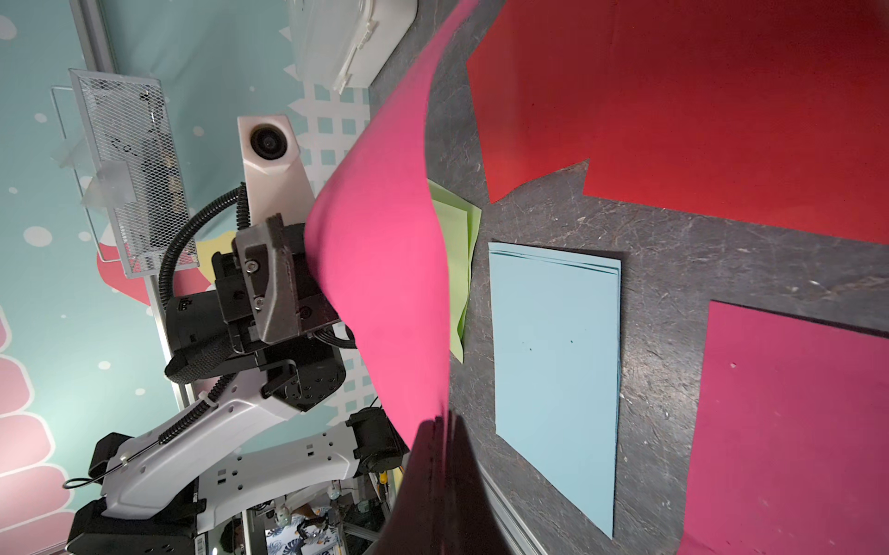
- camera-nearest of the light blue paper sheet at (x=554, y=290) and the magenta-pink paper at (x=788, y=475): magenta-pink paper
